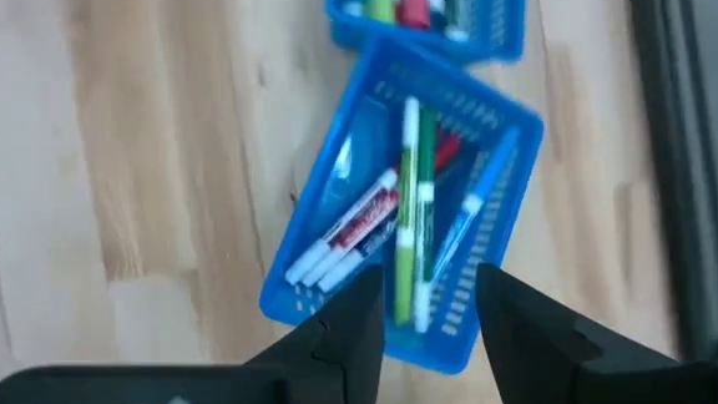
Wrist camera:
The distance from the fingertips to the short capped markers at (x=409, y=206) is 13.6 cm.
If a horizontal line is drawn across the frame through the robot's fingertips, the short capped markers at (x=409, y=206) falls above it.
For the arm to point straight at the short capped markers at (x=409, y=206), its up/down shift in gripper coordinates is 2.8 cm down.
